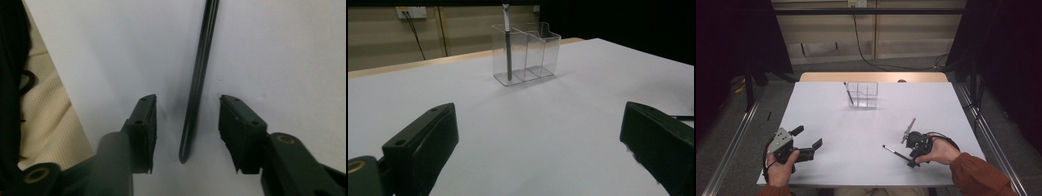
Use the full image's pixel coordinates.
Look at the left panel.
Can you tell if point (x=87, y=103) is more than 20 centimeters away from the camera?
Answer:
No.
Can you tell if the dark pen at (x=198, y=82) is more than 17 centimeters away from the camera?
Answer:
No.
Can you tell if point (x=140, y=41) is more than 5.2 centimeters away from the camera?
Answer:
Yes.
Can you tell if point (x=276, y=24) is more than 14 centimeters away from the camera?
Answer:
No.
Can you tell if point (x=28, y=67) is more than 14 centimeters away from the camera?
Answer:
Yes.
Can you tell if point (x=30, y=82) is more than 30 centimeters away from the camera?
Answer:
No.
